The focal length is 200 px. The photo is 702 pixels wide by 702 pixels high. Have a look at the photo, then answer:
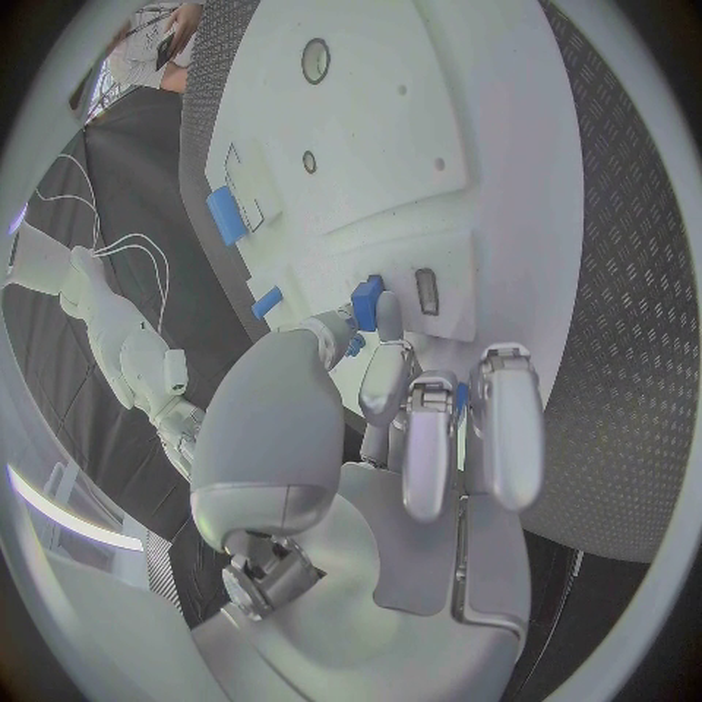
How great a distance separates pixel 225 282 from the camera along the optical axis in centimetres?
47.8

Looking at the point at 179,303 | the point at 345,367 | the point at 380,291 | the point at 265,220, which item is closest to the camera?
the point at 380,291

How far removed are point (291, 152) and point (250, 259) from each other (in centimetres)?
19.0

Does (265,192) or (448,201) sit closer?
(448,201)

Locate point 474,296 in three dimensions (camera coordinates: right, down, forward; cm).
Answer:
(6.4, -2.4, 9.2)

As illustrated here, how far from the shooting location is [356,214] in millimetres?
109

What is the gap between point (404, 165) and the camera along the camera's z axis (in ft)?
0.251

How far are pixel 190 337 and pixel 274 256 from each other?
0.984m

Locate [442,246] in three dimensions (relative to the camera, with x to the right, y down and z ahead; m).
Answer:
(0.044, -0.043, 0.089)

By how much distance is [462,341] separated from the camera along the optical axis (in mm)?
118

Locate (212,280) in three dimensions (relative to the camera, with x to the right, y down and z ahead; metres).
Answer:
(-0.753, -0.309, 0.874)

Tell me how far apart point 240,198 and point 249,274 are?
170 mm

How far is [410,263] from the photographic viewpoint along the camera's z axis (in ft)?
0.348

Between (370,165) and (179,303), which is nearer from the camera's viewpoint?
(370,165)

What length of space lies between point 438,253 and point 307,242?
11.6cm

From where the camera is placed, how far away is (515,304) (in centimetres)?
8.2

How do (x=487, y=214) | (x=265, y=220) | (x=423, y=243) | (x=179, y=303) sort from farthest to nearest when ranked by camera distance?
1. (x=179, y=303)
2. (x=265, y=220)
3. (x=423, y=243)
4. (x=487, y=214)

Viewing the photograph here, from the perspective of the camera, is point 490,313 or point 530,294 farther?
point 490,313

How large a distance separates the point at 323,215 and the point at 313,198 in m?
0.014

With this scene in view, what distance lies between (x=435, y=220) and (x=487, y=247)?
0.029m

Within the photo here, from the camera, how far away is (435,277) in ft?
0.328

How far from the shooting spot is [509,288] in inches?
3.16

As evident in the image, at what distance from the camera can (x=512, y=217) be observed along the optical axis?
0.063 m
